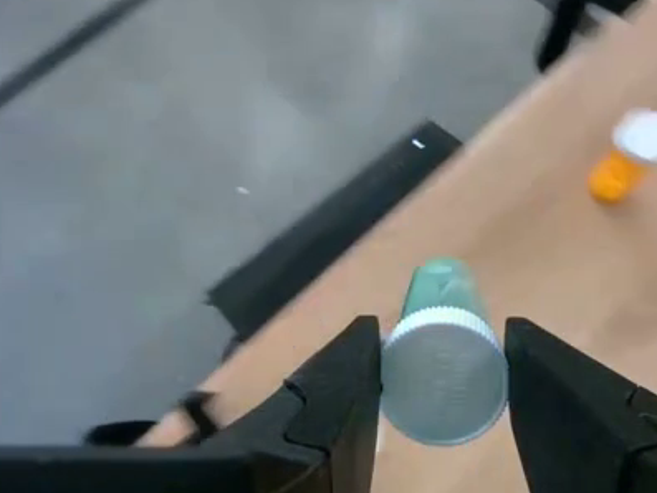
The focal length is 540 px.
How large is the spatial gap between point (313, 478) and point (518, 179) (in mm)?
281

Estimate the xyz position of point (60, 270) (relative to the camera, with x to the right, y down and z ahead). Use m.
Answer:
(-0.671, 0.061, 1.457)

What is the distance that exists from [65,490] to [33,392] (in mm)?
1539

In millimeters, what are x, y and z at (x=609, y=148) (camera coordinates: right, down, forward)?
(166, -58, 297)

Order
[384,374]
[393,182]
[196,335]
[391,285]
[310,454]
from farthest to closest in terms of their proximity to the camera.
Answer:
[196,335], [393,182], [391,285], [384,374], [310,454]

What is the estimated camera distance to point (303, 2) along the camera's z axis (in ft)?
5.157

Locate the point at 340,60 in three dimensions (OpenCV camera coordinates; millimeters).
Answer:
(37, -517, 1500)

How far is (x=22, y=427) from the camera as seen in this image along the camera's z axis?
135.8 centimetres

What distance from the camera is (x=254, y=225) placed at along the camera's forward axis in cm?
140.5

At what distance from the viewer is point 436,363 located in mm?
98

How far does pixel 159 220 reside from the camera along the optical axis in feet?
4.761

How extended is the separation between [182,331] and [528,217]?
1182 mm

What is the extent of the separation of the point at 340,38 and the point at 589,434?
1.577m

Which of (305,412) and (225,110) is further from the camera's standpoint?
(225,110)

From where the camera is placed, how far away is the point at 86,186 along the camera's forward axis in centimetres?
151.4

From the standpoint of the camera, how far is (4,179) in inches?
61.40

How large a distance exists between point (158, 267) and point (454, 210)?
1.221 metres

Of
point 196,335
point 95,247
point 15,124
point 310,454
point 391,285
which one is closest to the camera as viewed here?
point 310,454

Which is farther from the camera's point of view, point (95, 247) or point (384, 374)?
point (95, 247)

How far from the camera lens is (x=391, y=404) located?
0.101m

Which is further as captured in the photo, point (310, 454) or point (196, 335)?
point (196, 335)

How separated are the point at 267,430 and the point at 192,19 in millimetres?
1735

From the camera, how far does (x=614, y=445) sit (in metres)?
0.058
